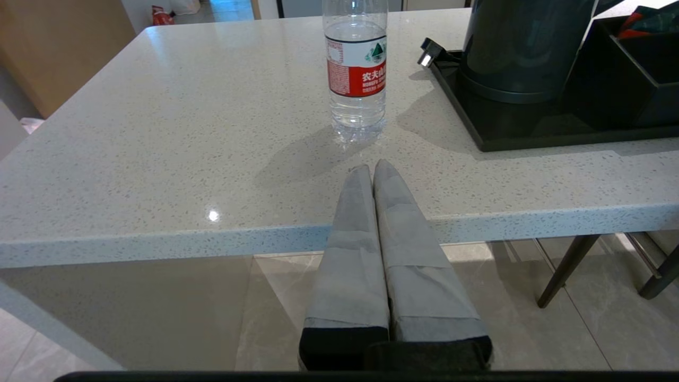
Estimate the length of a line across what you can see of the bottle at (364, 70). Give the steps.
True size ≈ 6.0 cm
Edge pixels: (328, 70), (385, 70)
Size in pixels = 385 − 328 = 57 px
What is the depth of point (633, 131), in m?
0.378
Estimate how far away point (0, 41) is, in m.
1.607
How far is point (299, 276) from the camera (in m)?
1.394
